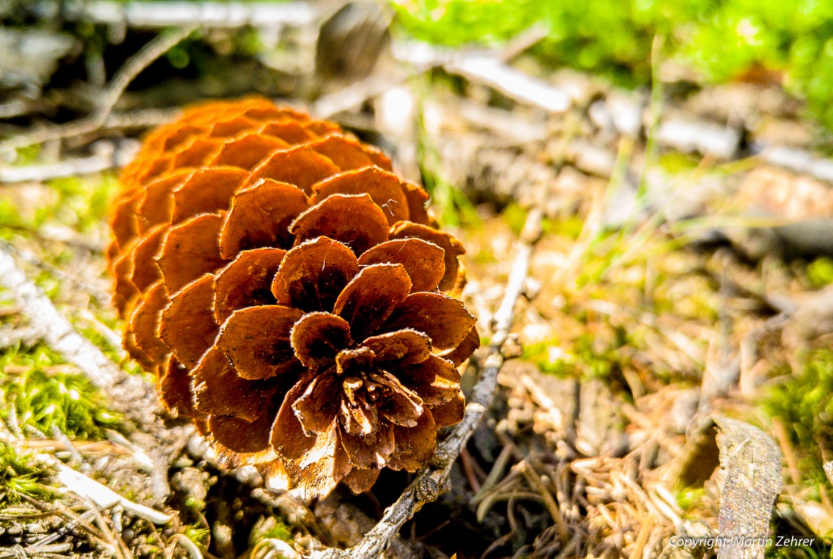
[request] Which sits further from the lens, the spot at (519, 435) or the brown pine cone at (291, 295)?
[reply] spot at (519, 435)
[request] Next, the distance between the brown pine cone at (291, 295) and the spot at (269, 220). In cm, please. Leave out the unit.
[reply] 1.1
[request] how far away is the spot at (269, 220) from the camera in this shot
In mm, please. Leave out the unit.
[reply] 81
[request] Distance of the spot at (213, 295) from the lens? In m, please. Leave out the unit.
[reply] 0.079
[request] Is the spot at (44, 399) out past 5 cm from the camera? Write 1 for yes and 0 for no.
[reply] 1
